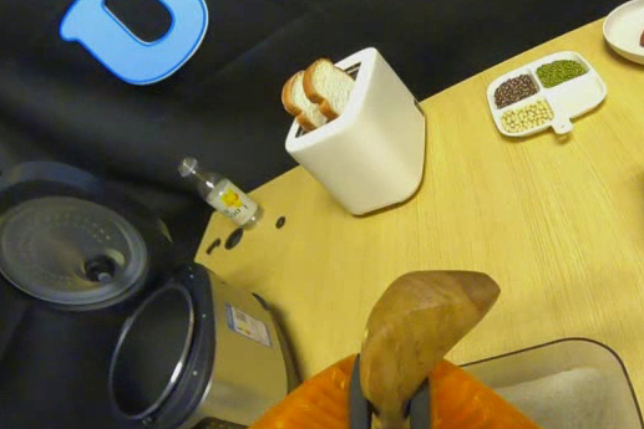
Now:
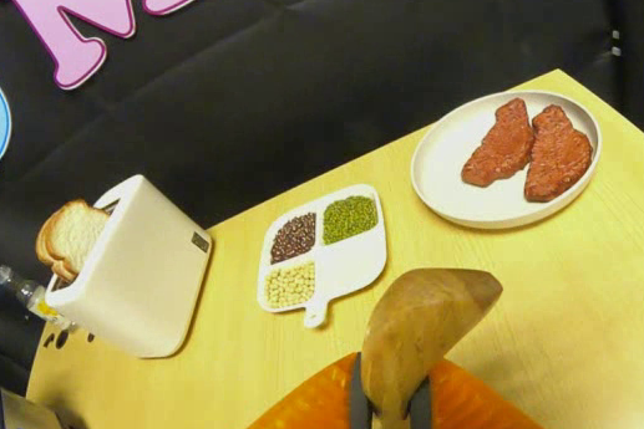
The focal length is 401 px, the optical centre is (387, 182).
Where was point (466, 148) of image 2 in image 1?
[639, 26]
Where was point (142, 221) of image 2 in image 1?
[385, 80]
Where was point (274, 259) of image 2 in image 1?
[501, 105]
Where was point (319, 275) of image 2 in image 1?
[553, 106]
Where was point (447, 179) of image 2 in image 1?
[634, 42]
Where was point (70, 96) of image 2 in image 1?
out of view
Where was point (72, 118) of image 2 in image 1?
[274, 18]
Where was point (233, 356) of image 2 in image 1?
[485, 176]
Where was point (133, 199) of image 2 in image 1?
[375, 62]
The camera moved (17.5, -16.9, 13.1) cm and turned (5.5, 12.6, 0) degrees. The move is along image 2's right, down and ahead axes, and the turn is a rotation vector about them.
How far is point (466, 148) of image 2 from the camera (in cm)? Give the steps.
Match in image 1: (639, 26)
Lens distortion: too large to triangulate
Estimated depth ≈ 45.3 cm
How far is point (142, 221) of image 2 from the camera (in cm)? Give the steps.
Match in image 1: (385, 80)
Lens distortion: too large to triangulate
Estimated depth ≈ 42.3 cm
